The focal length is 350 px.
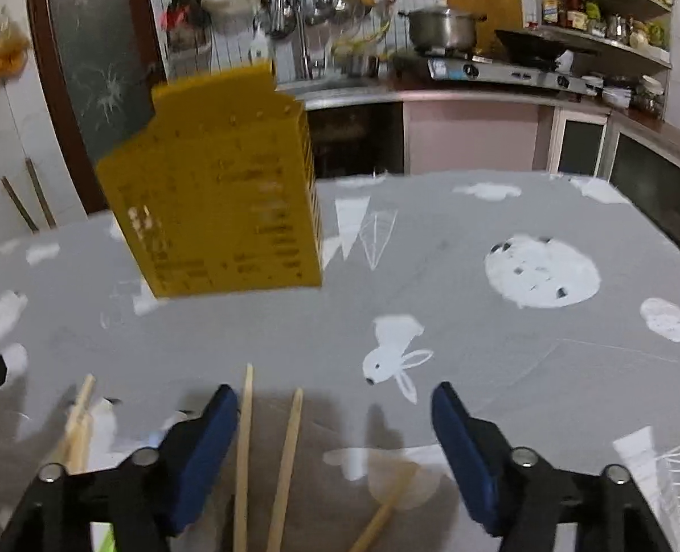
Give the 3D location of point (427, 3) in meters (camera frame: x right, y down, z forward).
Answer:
(0.382, -1.187, 1.144)

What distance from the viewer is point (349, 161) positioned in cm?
121.6

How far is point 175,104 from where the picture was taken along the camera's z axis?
0.243 m

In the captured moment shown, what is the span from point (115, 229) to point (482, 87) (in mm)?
1083

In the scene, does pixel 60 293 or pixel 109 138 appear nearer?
pixel 60 293

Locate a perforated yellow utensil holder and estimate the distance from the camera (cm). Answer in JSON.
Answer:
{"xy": [224, 189], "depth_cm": 22.0}

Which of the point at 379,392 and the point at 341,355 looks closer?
the point at 379,392

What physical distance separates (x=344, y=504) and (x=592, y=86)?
2014mm

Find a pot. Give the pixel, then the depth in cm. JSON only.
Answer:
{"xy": [443, 27], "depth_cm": 92.6}

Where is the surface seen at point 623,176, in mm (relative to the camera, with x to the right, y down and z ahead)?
(1150, -422, 1039)

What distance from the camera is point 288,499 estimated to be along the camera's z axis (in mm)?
147

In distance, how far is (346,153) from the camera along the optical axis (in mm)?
1096

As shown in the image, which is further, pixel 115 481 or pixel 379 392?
pixel 379 392

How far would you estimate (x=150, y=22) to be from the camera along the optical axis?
3.316 ft

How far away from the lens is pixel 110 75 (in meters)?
1.110

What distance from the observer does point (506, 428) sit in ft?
0.539

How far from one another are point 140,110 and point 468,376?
64.49 inches

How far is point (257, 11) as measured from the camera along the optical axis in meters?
1.069

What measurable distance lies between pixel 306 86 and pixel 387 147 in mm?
369

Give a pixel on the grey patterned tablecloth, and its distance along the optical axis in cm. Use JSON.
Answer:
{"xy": [503, 354], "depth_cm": 20.4}
